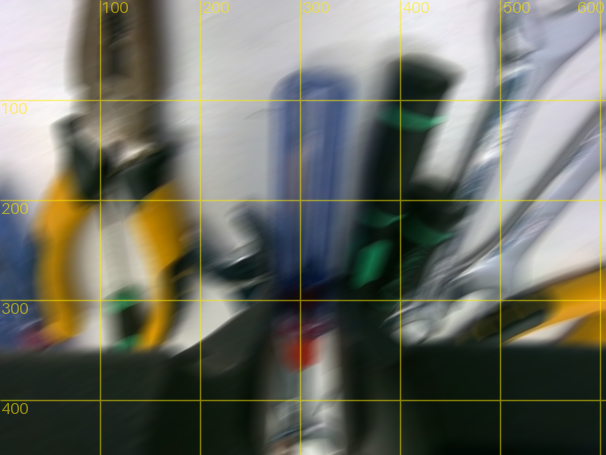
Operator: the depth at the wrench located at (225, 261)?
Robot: approximately 14.3 centimetres
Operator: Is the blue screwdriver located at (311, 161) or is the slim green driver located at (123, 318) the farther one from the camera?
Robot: the slim green driver
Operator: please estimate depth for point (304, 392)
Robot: approximately 17.7 centimetres
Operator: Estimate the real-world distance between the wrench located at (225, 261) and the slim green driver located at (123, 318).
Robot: approximately 5.2 centimetres
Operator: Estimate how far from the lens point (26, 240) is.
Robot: approximately 13.7 centimetres
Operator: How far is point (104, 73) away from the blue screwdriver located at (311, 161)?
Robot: approximately 6.1 centimetres
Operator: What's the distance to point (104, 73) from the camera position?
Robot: approximately 9.9 centimetres
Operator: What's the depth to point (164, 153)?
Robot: approximately 11.4 centimetres
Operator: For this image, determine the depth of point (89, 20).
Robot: approximately 9.3 centimetres
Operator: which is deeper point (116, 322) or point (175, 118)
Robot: point (116, 322)
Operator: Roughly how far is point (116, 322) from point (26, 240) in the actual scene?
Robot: approximately 4.7 centimetres
